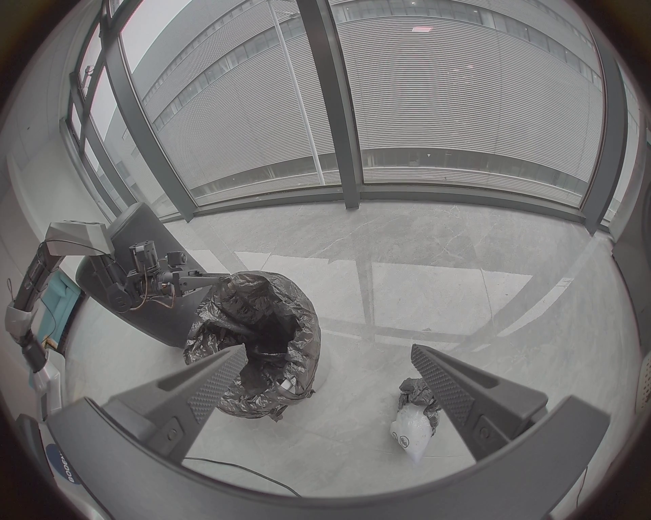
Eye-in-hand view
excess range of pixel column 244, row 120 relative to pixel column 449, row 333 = 13.8 in
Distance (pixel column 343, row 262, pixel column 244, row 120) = 35.8 in
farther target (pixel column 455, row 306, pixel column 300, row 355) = pixel column 455, row 306
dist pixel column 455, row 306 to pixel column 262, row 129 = 44.3 in
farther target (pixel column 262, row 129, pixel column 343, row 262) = pixel column 262, row 129
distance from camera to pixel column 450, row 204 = 27.5 in
